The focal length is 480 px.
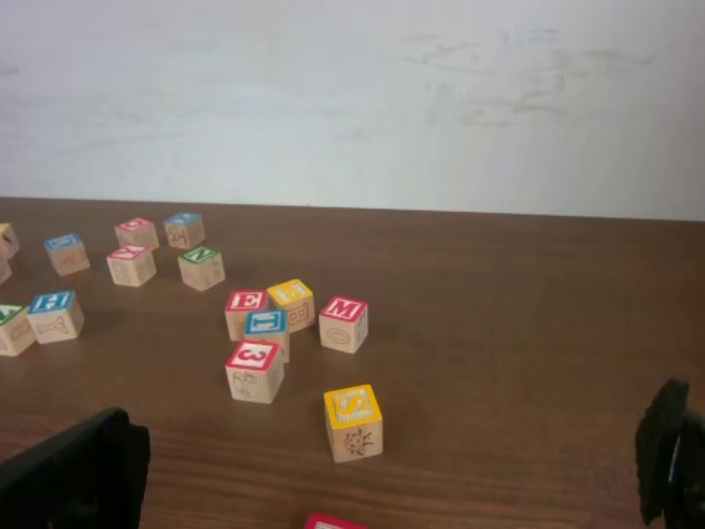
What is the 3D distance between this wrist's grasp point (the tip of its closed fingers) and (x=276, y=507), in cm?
20.4

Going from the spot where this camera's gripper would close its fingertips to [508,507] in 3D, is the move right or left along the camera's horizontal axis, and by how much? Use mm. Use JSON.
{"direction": "right", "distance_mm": 84}

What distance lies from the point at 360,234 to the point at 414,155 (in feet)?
0.404

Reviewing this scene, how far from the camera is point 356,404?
290 millimetres

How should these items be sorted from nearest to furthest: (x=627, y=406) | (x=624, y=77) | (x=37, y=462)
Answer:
(x=37, y=462), (x=627, y=406), (x=624, y=77)

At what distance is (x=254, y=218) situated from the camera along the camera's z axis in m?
0.619

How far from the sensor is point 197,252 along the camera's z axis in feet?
1.548

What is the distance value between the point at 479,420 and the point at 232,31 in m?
0.495

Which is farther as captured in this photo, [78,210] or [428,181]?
[78,210]

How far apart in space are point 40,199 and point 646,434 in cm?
79.9

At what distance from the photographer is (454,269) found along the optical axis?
49.2cm

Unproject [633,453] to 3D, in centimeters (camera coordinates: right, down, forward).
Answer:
(17.5, 11.7, 28.9)

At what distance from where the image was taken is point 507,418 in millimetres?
317

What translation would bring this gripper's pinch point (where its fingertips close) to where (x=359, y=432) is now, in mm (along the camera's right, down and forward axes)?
(1, 65, 188)

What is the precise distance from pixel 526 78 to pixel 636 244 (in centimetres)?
22.6

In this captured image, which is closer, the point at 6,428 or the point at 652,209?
the point at 6,428

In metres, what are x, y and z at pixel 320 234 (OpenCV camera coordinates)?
(-0.037, -0.036, 0.571)

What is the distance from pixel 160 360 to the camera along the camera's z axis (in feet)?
1.247

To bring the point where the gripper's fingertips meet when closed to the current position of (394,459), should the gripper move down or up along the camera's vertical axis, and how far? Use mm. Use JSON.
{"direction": "down", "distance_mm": 85}

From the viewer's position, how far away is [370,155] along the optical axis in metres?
0.598

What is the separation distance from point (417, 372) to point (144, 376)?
0.206 meters

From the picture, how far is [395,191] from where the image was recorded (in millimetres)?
618

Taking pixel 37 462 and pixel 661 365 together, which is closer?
pixel 37 462

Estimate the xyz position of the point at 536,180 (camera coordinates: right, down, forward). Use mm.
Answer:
(229, -105, 583)

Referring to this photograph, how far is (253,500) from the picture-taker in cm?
27.2

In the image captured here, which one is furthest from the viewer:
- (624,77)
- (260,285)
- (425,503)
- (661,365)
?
(624,77)

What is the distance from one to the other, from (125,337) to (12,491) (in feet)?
1.242
